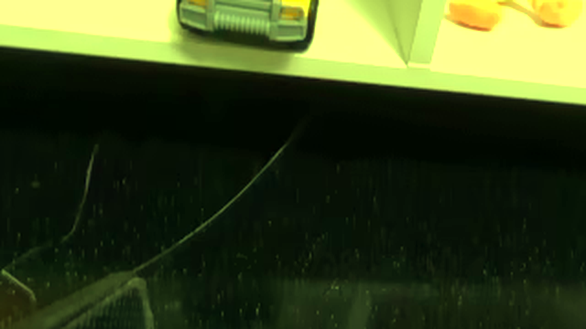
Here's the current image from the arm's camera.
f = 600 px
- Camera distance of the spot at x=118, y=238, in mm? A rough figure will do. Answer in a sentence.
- In this image, the depth of the spot at x=118, y=238 is roughly 309 mm.
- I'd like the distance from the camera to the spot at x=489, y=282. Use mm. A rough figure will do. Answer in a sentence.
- The spot at x=489, y=282 appears at a camera distance of 304 mm.
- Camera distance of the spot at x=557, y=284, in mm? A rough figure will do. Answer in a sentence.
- The distance between the lens and the spot at x=557, y=284 is 306 mm.
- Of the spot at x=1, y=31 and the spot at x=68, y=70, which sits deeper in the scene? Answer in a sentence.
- Ranking the spot at x=1, y=31 and the spot at x=68, y=70 by depth, the farther comes out as the spot at x=68, y=70.
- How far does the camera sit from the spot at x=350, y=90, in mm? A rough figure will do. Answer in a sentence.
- In this image, the depth of the spot at x=350, y=90 is roughly 438 mm.
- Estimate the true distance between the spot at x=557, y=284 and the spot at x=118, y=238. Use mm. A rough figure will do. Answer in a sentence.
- The direct distance between the spot at x=557, y=284 and the spot at x=118, y=238 works out to 228 mm.
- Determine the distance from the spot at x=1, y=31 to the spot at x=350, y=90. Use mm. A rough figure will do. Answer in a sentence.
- The distance from the spot at x=1, y=31 to the spot at x=350, y=90 is 229 mm.
